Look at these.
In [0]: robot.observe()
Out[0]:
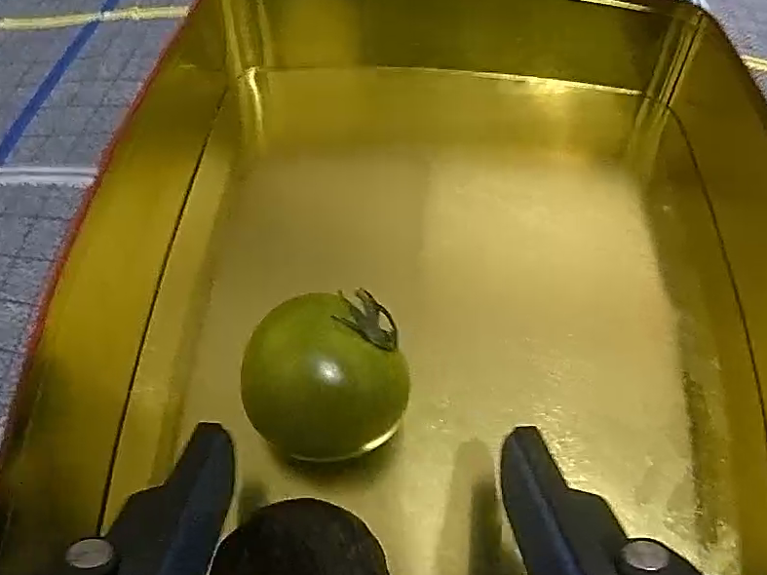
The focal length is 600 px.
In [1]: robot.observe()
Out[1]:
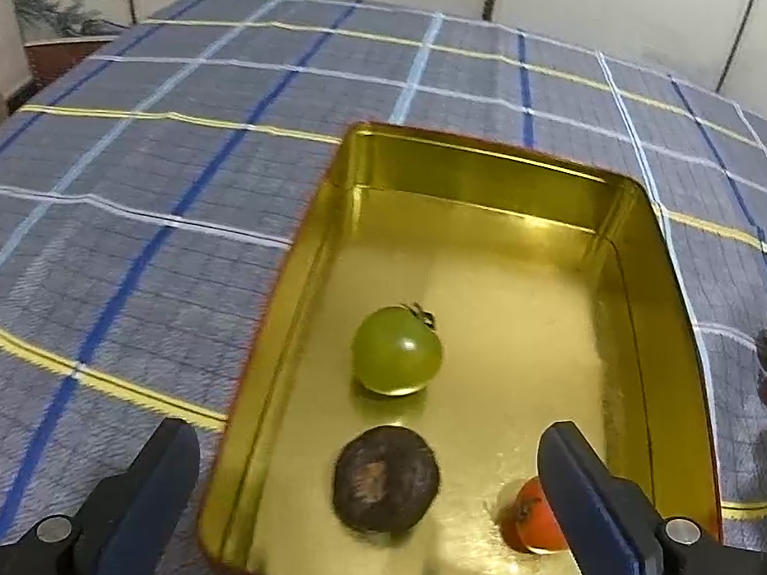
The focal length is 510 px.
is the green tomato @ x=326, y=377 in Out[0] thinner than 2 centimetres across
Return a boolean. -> False
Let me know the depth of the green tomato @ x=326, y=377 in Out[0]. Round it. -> About 12 centimetres.
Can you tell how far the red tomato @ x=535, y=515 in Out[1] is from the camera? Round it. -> About 16 centimetres.
